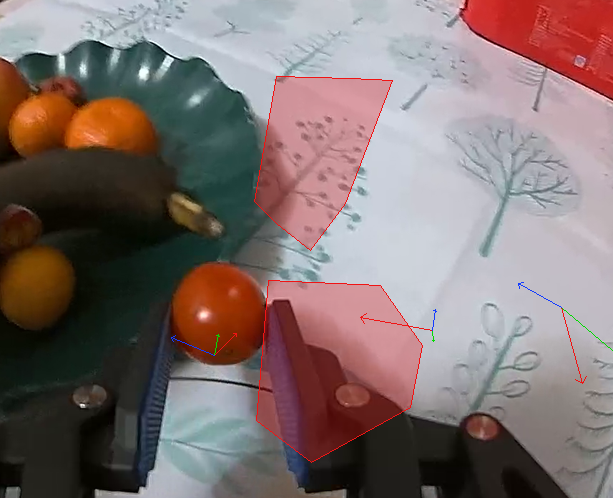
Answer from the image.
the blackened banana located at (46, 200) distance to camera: 14.3 cm.
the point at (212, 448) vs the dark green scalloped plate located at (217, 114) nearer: The point at (212, 448).
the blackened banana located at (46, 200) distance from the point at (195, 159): 8.7 cm.
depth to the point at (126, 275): 17.6 cm.
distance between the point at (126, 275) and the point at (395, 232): 12.6 cm.
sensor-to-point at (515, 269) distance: 20.4 cm.
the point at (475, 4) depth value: 33.0 cm.
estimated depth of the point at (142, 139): 19.1 cm.
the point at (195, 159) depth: 21.4 cm.
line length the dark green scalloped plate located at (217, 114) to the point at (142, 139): 4.7 cm.
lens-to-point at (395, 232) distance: 21.1 cm.
